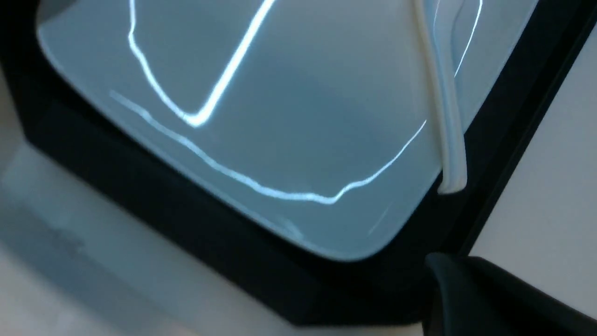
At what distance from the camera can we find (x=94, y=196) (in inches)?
9.59

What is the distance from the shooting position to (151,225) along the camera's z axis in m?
0.240

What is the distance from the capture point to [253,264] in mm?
243

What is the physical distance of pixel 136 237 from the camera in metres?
0.244

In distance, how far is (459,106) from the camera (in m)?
0.256

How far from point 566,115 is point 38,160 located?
0.318m

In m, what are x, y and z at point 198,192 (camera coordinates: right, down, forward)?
(-0.058, 0.011, 0.242)

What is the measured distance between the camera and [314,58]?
255mm

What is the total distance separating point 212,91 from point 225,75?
0.012 m

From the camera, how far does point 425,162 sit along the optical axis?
0.252m

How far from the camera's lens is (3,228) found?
9.40 inches

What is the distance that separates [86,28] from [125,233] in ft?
0.394

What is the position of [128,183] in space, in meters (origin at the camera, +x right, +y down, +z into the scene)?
(-0.098, 0.006, 0.241)

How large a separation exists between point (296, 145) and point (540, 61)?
0.527 feet

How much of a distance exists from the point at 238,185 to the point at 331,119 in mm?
68

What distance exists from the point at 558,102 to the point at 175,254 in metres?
0.252

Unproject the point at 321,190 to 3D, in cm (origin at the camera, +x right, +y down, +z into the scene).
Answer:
(1.3, 1.0, 24.9)

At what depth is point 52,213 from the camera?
24.1 centimetres
